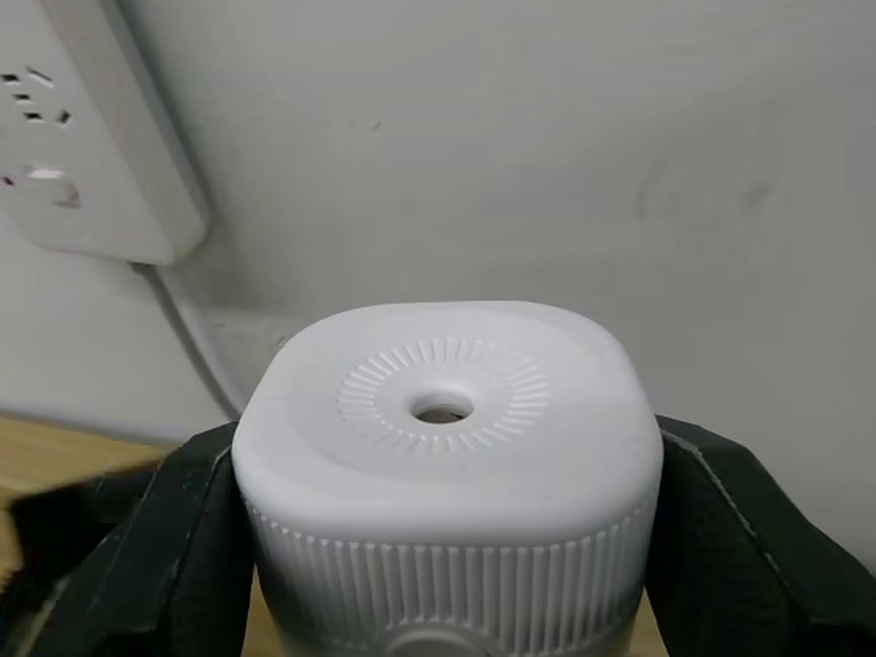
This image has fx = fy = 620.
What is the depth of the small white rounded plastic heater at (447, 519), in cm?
7.4
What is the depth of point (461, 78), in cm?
19.9
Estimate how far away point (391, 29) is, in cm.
19.5
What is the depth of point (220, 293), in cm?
31.5
